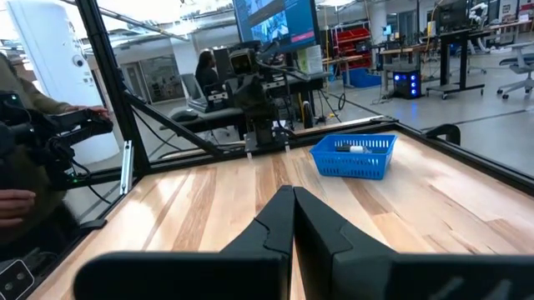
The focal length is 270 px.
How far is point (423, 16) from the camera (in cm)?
453.2
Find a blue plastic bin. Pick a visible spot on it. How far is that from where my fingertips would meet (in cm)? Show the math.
Where the fingertips would meet: at (294, 196), depth ≈ 10.9 cm
Blue plastic bin: at (338, 163), depth ≈ 52.7 cm
Ahead = object depth - fingertip depth = 52.7 - 10.9 = 41.8 cm
Right of the fingertips ≈ 12.6 cm
Down from the fingertips ≈ 0.7 cm
Distance = √(ahead² + right² + down²) = √(41.8² + 12.6² + 0.7²) = 43.7 cm
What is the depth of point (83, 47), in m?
3.764
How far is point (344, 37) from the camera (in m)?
4.944
